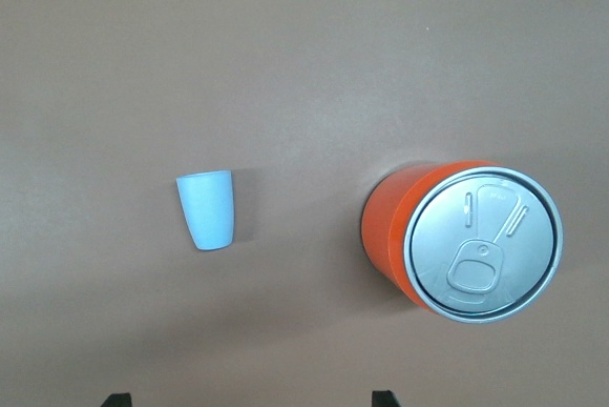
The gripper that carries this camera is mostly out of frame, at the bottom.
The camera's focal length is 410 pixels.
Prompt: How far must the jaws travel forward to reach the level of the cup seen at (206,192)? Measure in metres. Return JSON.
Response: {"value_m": 0.405}

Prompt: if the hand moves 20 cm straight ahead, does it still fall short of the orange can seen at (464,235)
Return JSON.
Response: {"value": true}

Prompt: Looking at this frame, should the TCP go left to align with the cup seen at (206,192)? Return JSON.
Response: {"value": true}

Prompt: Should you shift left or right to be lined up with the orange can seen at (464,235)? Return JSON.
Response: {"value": "right"}

